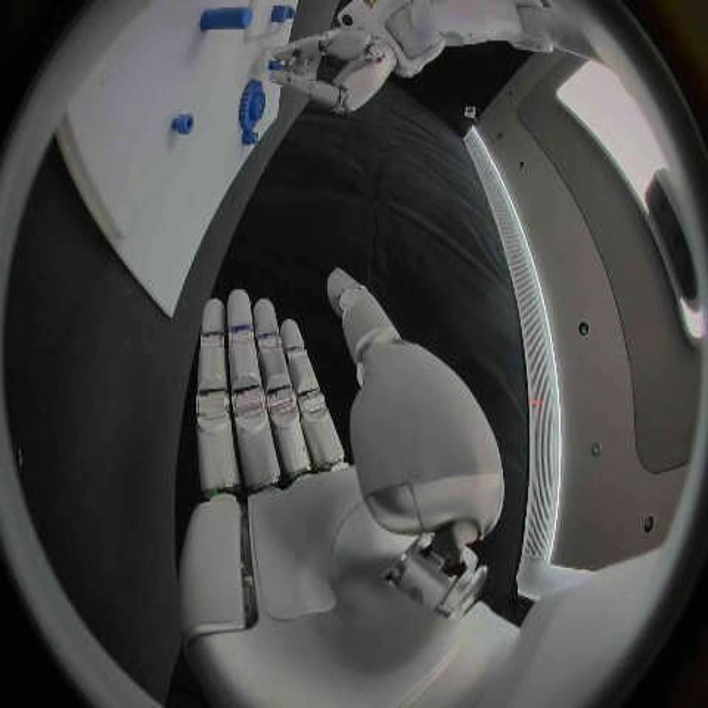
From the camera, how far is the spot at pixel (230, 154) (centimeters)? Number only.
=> 19.6
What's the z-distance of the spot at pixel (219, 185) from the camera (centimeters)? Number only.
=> 20.1
